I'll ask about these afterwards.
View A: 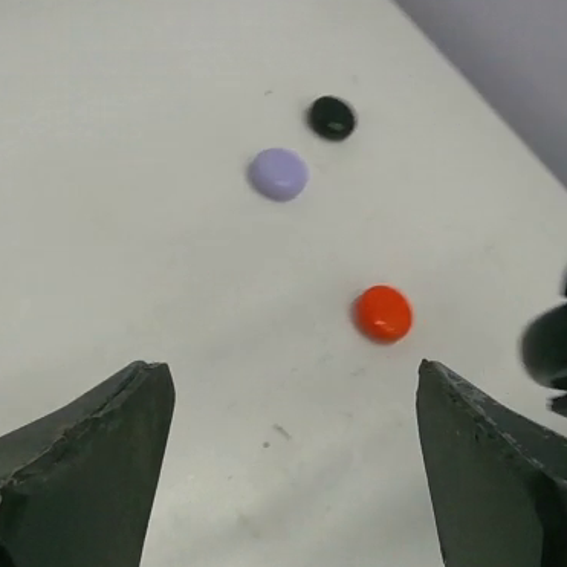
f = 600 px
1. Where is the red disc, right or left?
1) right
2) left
1)
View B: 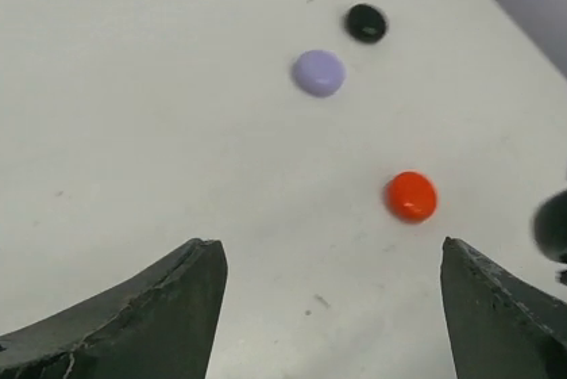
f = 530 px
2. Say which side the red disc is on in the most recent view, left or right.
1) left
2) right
2)
